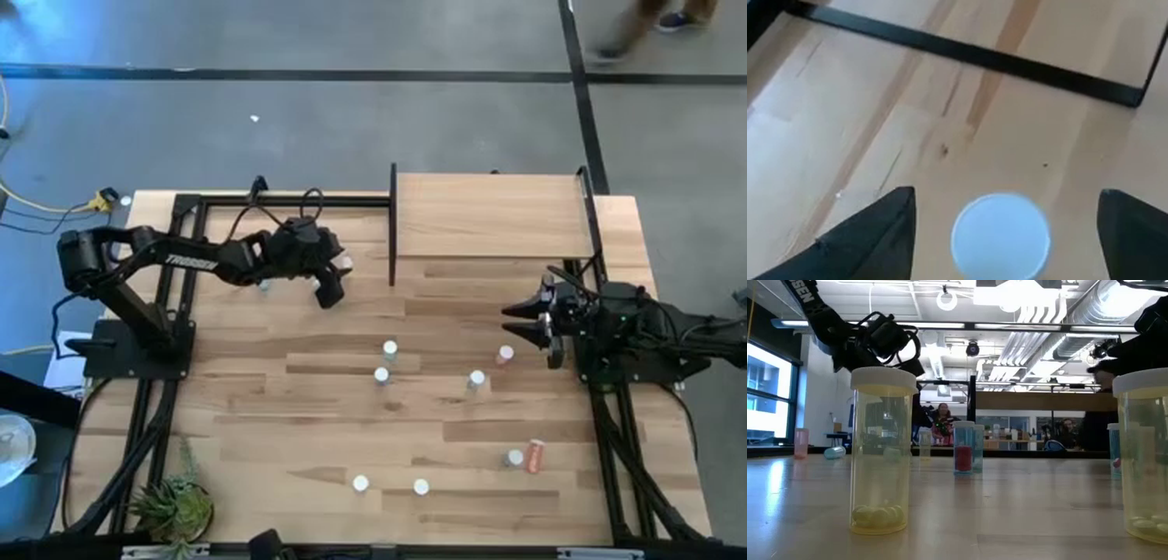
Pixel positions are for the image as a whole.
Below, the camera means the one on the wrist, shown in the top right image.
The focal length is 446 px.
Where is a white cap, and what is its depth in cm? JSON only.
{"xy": [1000, 250], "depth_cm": 11.5}
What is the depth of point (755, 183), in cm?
20.2
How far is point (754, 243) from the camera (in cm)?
18.7
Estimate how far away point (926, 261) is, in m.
0.176
